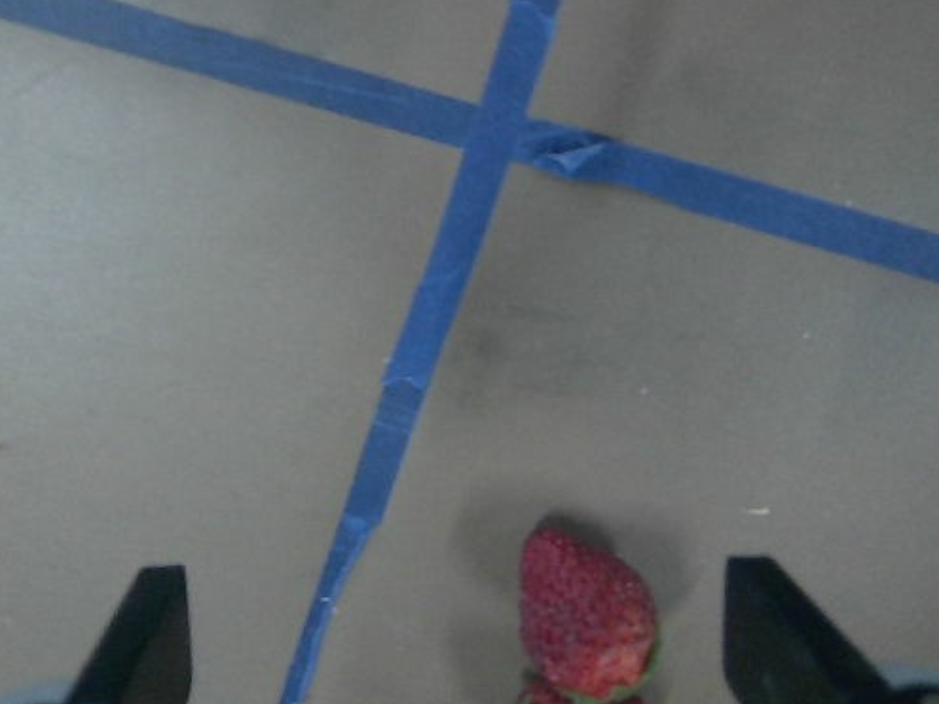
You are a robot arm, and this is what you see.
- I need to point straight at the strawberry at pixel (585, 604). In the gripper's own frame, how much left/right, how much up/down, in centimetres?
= 3.2 right; 2.2 down
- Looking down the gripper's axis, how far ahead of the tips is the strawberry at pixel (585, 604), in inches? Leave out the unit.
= 1.4
